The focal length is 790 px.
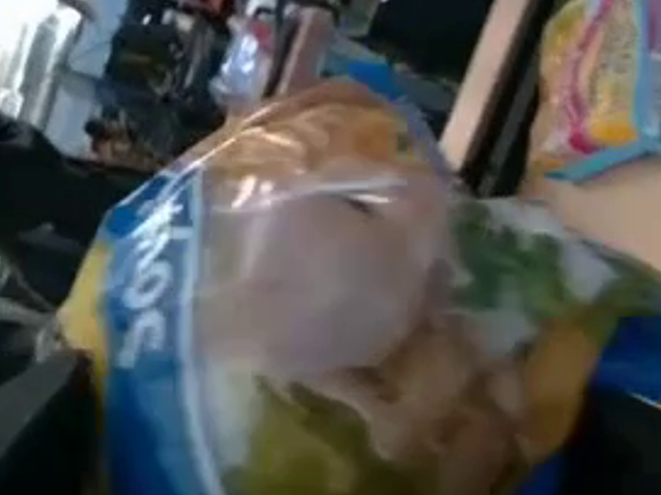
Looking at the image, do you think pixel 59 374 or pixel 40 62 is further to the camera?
pixel 40 62

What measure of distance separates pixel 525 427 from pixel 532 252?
1.8 centimetres

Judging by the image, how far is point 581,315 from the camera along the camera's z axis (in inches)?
3.39

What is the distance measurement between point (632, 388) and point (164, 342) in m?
0.05

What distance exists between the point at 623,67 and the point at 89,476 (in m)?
0.46

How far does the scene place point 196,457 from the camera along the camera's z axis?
0.255 feet

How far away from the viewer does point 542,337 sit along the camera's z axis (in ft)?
0.28

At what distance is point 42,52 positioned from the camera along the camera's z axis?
4364 mm

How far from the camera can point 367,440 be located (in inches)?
3.02

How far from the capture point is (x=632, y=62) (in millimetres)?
480

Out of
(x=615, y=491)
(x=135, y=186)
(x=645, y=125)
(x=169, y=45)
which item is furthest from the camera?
(x=169, y=45)

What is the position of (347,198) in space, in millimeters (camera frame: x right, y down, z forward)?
(1, -5, 86)

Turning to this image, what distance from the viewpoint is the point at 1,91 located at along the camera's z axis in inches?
169.16

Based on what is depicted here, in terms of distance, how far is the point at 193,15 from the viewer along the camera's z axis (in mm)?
4454

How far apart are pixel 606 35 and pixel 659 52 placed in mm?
42

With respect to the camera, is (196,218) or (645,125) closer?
(196,218)

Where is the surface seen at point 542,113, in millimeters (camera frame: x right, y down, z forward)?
(137, -89, 554)

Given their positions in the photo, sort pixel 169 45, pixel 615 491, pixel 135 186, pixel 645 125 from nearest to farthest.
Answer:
pixel 615 491 → pixel 645 125 → pixel 135 186 → pixel 169 45

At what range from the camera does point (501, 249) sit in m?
0.09

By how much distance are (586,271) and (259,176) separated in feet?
0.12

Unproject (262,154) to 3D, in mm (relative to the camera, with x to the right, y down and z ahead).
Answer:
(-8, -11, 93)

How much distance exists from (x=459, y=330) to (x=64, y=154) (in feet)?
1.61
